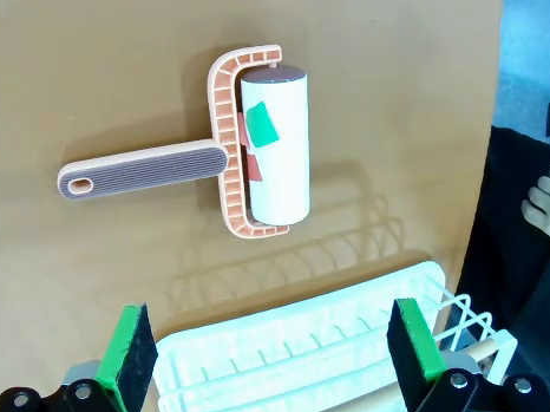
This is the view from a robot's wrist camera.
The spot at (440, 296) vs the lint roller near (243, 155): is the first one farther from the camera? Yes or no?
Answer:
Yes.
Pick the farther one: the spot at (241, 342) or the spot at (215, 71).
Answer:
spot at (241, 342)
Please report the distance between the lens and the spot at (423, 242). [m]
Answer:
0.417
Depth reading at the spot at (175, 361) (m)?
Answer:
0.352
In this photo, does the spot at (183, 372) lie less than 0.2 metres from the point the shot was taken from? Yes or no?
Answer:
No.
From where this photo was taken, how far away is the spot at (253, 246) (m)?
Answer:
0.345
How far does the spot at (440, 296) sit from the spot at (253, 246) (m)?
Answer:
0.235
